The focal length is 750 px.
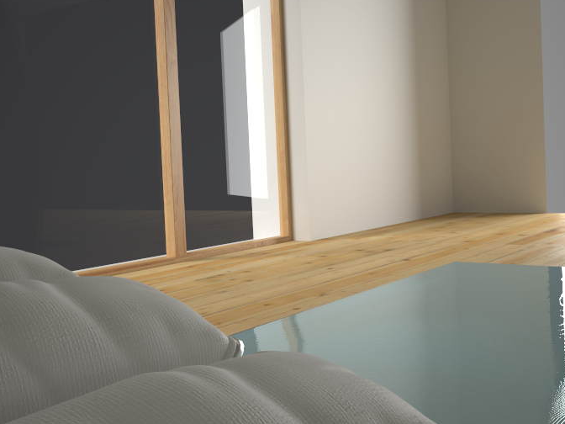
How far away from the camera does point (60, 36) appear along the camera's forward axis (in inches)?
124

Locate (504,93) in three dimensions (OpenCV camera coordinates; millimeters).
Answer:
(1718, -916, 5828)

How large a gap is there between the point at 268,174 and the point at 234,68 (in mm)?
660

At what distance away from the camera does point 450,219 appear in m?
5.55

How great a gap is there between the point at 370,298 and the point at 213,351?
2168mm

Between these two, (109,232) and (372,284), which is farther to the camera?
(109,232)

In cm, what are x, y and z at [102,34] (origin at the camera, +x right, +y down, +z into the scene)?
(-82, -81, 333)

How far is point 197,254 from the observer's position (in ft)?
12.6

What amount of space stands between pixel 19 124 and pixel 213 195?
1.23 metres

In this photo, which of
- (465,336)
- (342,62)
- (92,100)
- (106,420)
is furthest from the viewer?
(342,62)

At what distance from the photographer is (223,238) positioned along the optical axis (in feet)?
13.2

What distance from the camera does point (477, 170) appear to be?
600cm

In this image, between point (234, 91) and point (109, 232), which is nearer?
point (109, 232)

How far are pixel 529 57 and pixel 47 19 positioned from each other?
153 inches

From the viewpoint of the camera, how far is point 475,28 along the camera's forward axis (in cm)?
591

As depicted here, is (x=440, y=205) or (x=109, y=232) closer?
(x=109, y=232)

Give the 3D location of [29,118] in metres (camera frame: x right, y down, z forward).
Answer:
(-1.04, -0.39, 3.02)

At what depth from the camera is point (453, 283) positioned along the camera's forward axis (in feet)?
9.23

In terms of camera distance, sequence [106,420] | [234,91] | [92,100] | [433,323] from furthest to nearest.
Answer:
[234,91] → [92,100] → [433,323] → [106,420]

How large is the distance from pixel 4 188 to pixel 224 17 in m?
1.67

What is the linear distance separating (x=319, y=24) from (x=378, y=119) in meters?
0.91

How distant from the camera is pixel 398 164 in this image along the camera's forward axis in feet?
17.6

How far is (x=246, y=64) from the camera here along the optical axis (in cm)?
419
